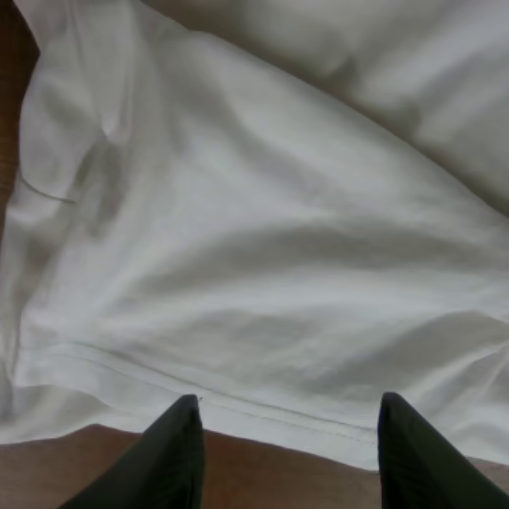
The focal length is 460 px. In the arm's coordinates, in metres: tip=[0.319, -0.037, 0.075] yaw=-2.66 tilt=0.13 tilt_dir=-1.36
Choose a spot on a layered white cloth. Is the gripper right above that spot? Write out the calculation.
Layered white cloth: pixel (256, 262)
Spot straight below the gripper: (285, 271)
Gap right in the image ≈ -0.011 m
Gap up in the image ≈ 0.003 m
Image right, in the arm's axes = (cos(yaw), sin(yaw)) = (cos(-2.66), sin(-2.66)) = (-0.886, -0.463)
Image up, in the arm's axes = (-sin(yaw), cos(yaw)) = (0.463, -0.886)
Move = gap right · image right + gap up · image up = -0.011 · (-0.886, -0.463) + 0.003 · (0.463, -0.886) = (0.011, 0.002) m
Target = tip + move = (0.319, -0.037) + (0.011, 0.002) = (0.330, -0.035) m
Length of the move = √(0.011² + 0.002²) = 0.011 m
Lined up (within 0.02 m)? 0.011 < 0.02, so yes
